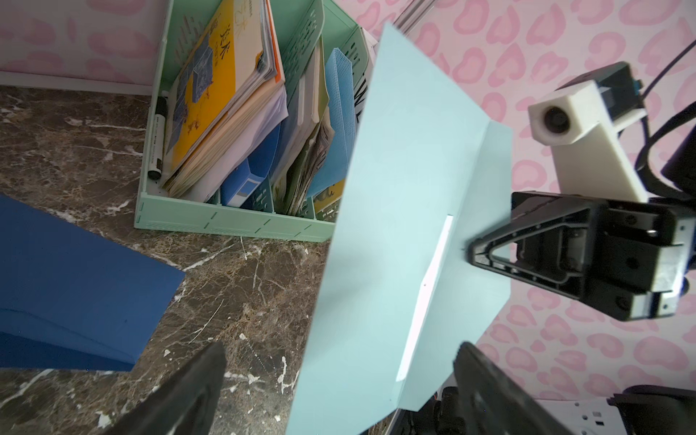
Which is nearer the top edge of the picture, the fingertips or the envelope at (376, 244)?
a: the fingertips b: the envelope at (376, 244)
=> b
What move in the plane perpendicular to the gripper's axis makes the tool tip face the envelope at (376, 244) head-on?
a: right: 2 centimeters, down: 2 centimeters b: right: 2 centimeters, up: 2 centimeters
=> b
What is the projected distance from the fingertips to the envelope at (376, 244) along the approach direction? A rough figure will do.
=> 4 centimeters.
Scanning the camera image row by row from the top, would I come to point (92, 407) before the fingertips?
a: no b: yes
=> a
